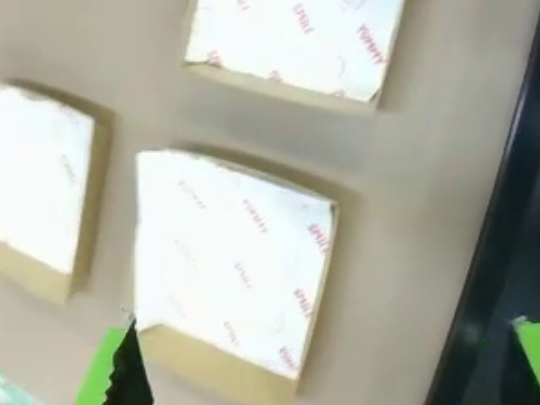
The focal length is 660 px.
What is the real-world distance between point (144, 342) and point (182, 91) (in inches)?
7.08

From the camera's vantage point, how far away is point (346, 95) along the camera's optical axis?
1.257 ft

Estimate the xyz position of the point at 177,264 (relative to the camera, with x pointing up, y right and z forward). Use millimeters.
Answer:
(-42, -63, 442)

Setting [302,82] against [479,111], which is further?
[302,82]

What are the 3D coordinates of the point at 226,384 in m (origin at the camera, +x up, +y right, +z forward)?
(-0.124, -0.030, 0.438)

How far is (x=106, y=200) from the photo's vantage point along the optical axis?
0.476m

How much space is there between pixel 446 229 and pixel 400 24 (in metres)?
0.121

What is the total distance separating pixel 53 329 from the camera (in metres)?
0.524

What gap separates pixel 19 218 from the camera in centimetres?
51.1

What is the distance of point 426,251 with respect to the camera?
376 mm

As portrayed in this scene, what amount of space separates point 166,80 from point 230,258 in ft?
0.416

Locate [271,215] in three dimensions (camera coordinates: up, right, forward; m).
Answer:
(-0.008, 0.001, 0.406)

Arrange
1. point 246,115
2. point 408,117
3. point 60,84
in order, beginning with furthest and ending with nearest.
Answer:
point 60,84 → point 246,115 → point 408,117

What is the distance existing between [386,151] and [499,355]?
0.447 feet

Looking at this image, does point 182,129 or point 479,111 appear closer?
point 479,111

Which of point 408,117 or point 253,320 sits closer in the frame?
point 408,117

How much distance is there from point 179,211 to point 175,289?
0.201 ft

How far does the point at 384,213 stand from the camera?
1.260 ft

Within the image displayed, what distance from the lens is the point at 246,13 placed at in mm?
402

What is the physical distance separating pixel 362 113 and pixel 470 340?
145 mm

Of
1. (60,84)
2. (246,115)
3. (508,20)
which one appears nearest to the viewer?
(508,20)

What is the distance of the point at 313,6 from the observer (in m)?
0.383

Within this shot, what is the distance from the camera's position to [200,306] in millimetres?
451
